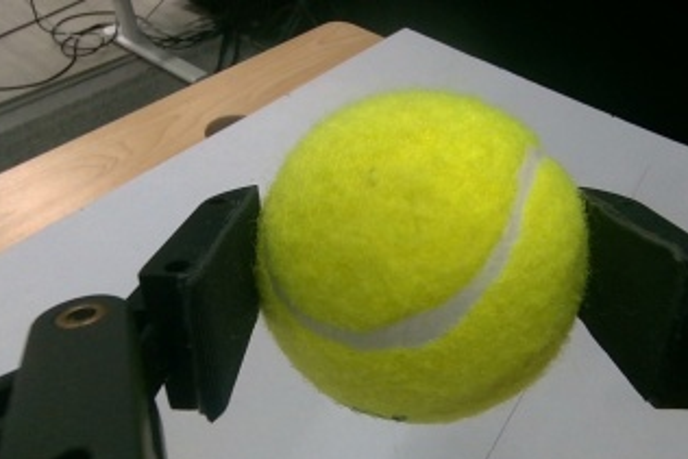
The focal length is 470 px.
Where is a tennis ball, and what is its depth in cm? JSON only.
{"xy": [421, 231], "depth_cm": 7.5}
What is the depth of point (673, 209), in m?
0.378
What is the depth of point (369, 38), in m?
0.566
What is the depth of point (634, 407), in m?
0.261
